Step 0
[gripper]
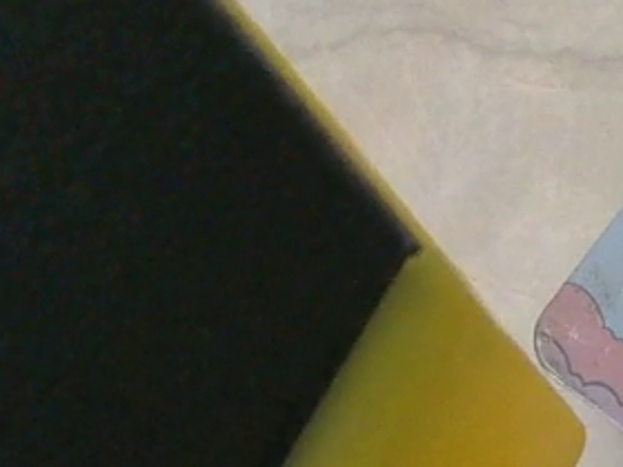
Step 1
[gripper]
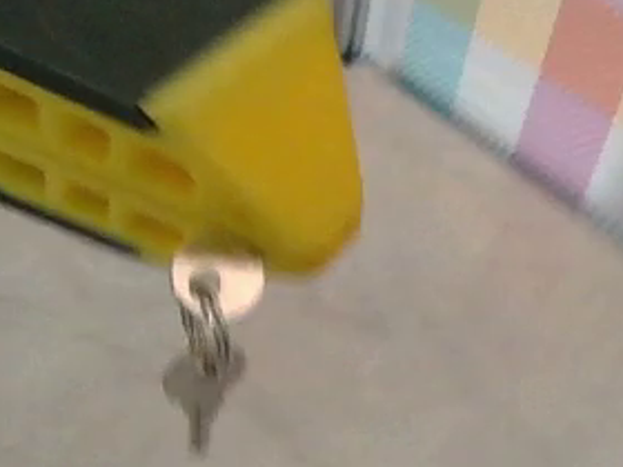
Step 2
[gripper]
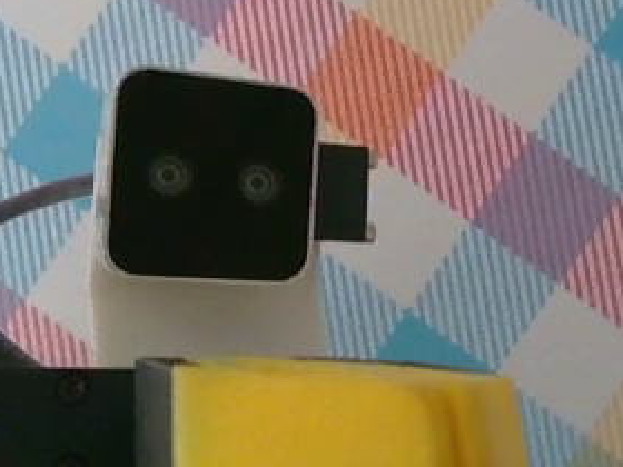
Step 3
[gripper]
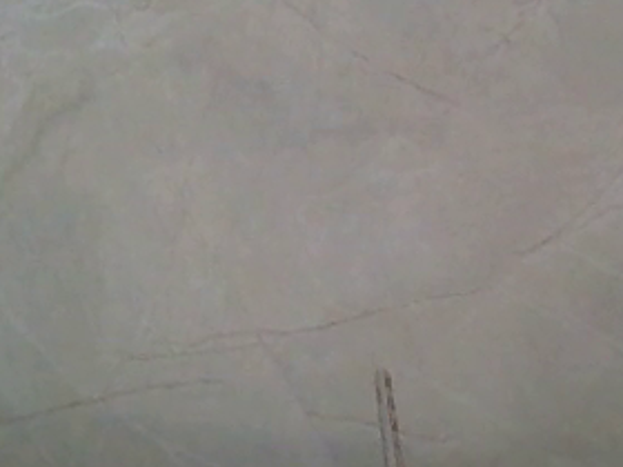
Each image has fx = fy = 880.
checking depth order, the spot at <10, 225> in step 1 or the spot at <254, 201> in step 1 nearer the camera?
The spot at <254, 201> in step 1 is closer.

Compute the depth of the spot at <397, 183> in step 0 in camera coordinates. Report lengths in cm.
Close to 38.6cm.

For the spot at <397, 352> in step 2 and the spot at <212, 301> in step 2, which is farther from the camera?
The spot at <397, 352> in step 2, I'd say.

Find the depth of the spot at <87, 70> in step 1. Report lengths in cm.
I'd estimate 11.8cm.

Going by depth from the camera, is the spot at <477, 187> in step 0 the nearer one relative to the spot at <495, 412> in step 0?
No

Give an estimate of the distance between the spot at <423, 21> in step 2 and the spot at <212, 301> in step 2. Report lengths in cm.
56.8cm or so.

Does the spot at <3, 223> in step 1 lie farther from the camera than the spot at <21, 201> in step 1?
Yes

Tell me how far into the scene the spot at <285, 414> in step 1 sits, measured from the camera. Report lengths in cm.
The spot at <285, 414> in step 1 sits about 53.7cm away.

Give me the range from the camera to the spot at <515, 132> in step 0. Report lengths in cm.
Close to 36.5cm.

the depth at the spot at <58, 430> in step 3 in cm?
Estimated at 18.6cm.

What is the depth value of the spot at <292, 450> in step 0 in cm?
4.5cm or so.

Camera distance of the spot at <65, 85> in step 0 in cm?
About 3.8cm from the camera.

